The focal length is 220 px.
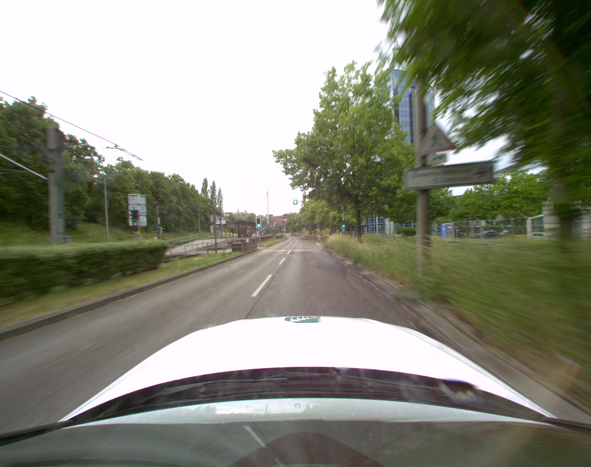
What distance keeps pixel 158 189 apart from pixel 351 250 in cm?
5949

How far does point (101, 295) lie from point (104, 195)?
4626cm

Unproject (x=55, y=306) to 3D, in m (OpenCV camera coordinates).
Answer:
(-5.04, 1.52, 4.56)

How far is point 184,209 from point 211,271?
66.4 metres

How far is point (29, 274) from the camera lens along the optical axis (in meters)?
5.25

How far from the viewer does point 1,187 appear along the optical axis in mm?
23191

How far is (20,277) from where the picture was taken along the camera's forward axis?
5.07m

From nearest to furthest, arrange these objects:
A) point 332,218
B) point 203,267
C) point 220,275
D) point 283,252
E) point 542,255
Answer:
point 542,255 < point 220,275 < point 203,267 < point 283,252 < point 332,218

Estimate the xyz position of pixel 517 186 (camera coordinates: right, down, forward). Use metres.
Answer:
(32.15, -6.62, 32.68)

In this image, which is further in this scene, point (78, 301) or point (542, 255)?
point (78, 301)

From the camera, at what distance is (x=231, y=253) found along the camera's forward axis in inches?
682

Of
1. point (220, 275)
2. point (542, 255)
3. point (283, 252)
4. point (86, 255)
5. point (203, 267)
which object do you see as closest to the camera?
point (542, 255)

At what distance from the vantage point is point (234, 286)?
6827 mm

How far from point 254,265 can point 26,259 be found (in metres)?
7.59

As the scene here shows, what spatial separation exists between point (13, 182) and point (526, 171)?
41.8m

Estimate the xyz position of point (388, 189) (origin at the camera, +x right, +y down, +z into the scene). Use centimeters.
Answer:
(490, -234, 1219)

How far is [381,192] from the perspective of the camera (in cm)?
1402

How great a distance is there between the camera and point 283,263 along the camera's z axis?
41.3 ft

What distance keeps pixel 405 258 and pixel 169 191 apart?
6384 cm

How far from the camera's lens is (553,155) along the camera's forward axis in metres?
3.39

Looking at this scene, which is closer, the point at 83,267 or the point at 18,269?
the point at 18,269

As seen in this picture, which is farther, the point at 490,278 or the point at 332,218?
the point at 332,218

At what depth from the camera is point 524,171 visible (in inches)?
141
